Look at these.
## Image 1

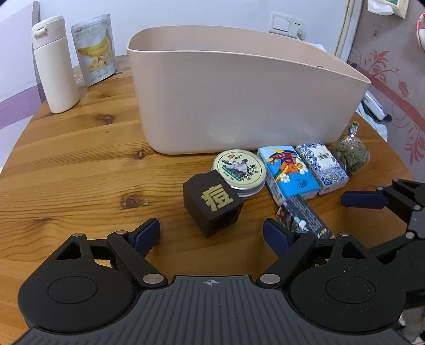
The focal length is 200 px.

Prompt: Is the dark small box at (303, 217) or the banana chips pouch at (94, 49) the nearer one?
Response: the dark small box

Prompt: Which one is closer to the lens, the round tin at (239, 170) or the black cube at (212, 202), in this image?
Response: the black cube

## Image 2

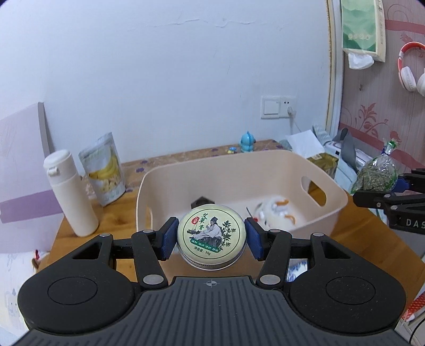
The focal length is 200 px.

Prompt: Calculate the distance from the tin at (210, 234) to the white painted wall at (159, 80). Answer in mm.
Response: 580 mm

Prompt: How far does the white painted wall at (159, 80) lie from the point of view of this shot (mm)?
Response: 567 mm

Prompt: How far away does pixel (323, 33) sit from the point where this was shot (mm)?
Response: 620 mm

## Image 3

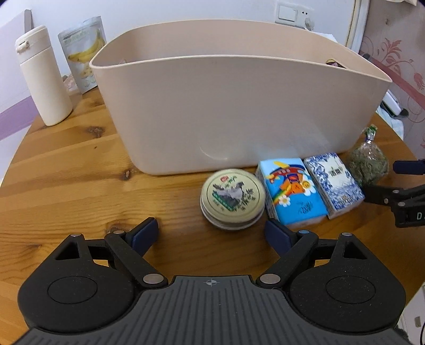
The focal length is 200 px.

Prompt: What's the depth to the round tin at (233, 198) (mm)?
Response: 154 mm

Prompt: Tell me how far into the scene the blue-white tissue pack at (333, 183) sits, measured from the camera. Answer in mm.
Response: 162 mm

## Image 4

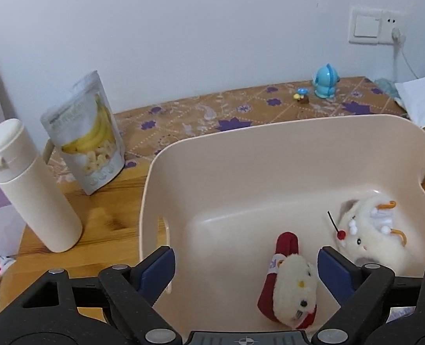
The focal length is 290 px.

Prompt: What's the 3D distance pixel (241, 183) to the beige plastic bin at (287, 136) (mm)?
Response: 75 mm

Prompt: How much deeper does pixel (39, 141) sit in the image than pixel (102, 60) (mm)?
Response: 83 mm

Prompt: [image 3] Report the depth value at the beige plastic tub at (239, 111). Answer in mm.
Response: 128 mm

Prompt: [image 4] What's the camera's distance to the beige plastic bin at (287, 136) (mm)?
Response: 303 mm

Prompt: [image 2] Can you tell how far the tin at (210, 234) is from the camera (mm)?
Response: 128 mm

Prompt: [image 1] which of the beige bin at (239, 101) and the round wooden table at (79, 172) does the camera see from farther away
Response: the round wooden table

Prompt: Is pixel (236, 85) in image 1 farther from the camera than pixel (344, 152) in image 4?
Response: no

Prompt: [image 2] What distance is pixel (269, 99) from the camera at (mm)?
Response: 707 mm

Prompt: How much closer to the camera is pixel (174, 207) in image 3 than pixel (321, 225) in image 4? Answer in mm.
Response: 155 mm

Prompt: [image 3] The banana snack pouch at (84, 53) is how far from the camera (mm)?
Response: 283 mm

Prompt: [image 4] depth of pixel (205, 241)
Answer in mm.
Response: 336 mm

